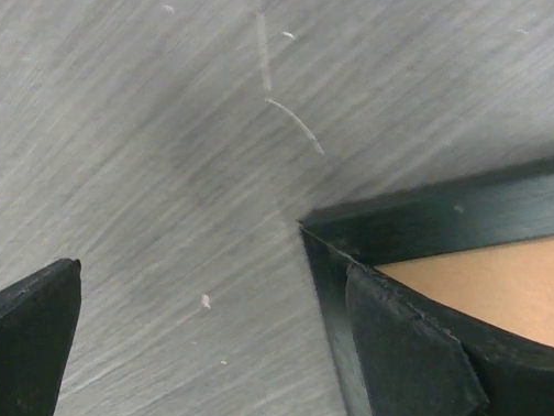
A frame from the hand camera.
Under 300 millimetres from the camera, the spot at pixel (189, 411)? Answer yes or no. yes
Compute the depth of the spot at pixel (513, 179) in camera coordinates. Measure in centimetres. 14.4 centimetres
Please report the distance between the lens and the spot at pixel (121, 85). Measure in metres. 0.191 metres
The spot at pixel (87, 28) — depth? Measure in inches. 7.5 inches
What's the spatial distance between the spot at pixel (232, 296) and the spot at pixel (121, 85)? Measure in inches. 3.9 inches
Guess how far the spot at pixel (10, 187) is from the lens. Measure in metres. 0.215 metres
